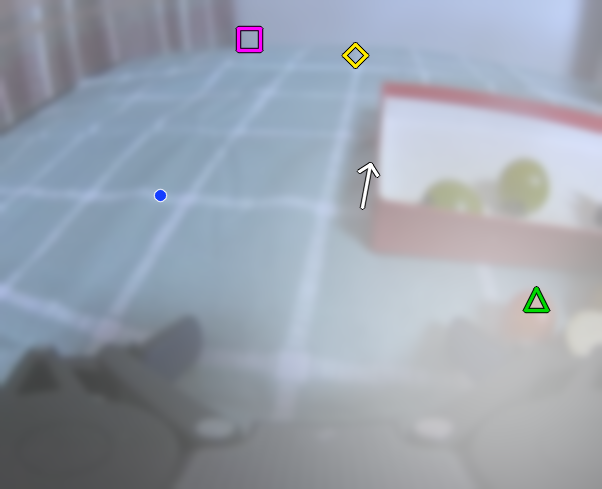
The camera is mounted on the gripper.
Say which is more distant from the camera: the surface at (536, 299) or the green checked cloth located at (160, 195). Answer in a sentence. The farther one is the green checked cloth located at (160, 195).
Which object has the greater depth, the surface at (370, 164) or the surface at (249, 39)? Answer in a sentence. The surface at (249, 39) is deeper.
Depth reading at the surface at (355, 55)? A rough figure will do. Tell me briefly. Roughly 52 centimeters.
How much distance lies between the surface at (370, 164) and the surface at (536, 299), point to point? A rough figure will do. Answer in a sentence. It's about 16 centimeters.
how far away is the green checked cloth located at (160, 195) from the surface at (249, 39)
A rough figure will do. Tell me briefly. Roughly 117 centimeters.
